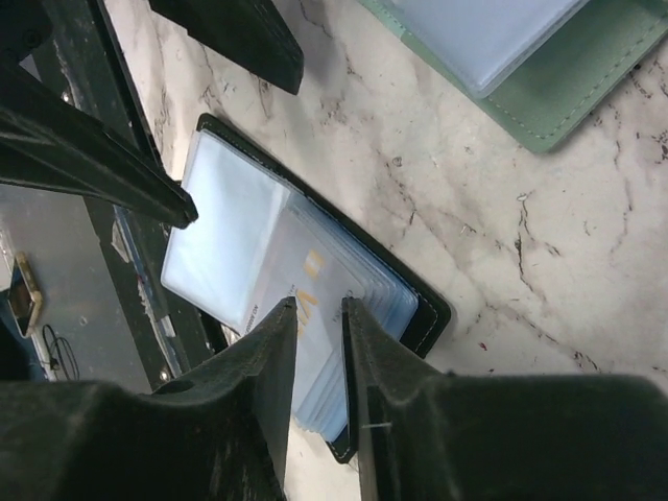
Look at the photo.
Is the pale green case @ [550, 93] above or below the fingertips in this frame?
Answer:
above
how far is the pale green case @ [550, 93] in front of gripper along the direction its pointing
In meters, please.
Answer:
0.018
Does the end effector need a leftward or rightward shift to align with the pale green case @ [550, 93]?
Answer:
right
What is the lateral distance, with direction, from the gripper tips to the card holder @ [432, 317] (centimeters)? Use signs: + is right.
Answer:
4.0
